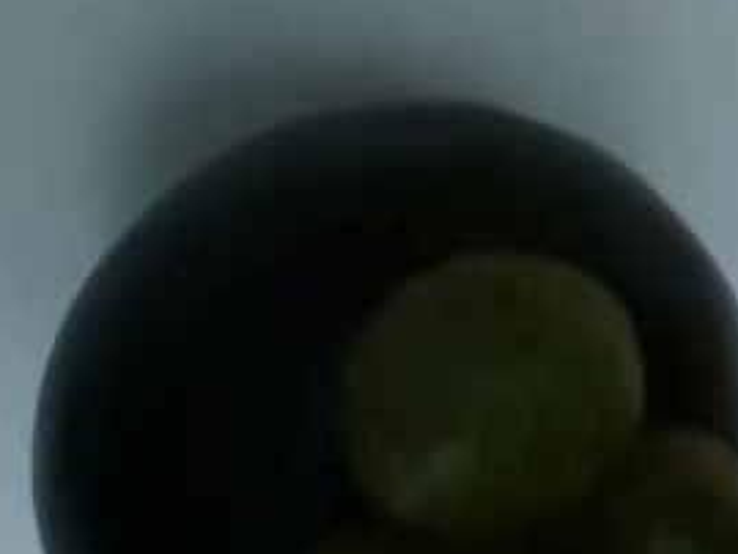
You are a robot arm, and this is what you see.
Input: How far is the surface at <668, 495> from me, looking through this camera?
[a] 6.7 centimeters
[b] 12.2 centimeters
[c] 3.7 centimeters
Output: b
Input: Would you say the surface at <470, 445> sits under 9.1 centimeters away from the camera?
[a] Yes
[b] No
Output: b
Input: At what distance from the camera does the surface at <6, 6> appear?
[a] 57.6 centimeters
[b] 15.3 centimeters
[c] 29.7 centimeters
[d] 111.7 centimeters
Output: b
Input: is the surface at <174, 28> closer than 30 centimeters to the camera
[a] Yes
[b] No
Output: a
Input: Depth-wise, how much farther is the surface at <20, 294> than the surface at <572, 445>?
[a] 4.3 centimeters
[b] 2.5 centimeters
Output: a
